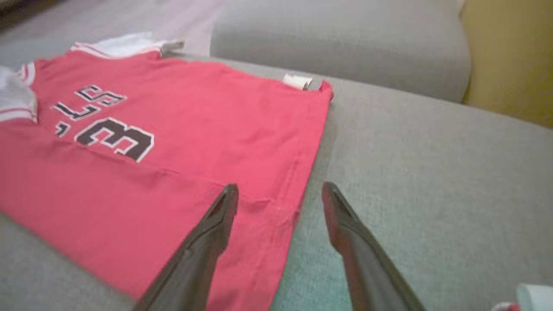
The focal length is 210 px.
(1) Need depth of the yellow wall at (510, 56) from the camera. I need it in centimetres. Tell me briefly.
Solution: It's about 32.6 cm away.
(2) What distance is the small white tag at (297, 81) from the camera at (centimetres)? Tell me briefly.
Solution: The camera is 24.6 cm from the small white tag at (297, 81).
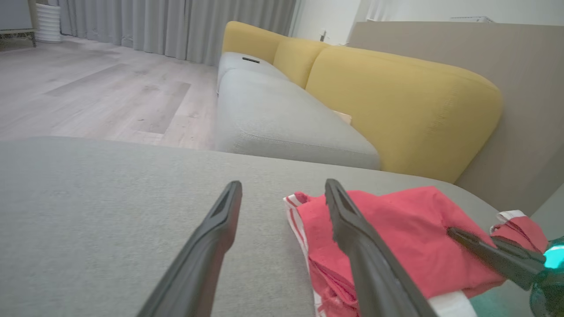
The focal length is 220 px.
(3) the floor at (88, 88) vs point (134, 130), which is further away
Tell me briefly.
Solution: The more distant is the floor at (88, 88).
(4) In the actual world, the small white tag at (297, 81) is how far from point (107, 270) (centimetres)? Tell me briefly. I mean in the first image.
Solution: Around 24.1 cm, point to point.
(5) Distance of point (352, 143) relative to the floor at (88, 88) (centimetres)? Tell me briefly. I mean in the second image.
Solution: Just about 174.5 cm.
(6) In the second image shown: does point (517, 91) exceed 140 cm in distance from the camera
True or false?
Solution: false
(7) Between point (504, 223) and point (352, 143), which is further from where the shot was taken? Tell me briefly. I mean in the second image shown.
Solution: That's point (352, 143).
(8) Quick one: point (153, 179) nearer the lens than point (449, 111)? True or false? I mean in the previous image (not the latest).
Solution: true
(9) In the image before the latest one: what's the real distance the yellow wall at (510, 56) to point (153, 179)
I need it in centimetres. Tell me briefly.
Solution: About 54.4 cm.
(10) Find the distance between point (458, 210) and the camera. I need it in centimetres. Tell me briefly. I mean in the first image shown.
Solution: About 15.9 cm.
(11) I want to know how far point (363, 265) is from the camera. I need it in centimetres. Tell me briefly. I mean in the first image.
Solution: Roughly 6.6 cm from the viewpoint.
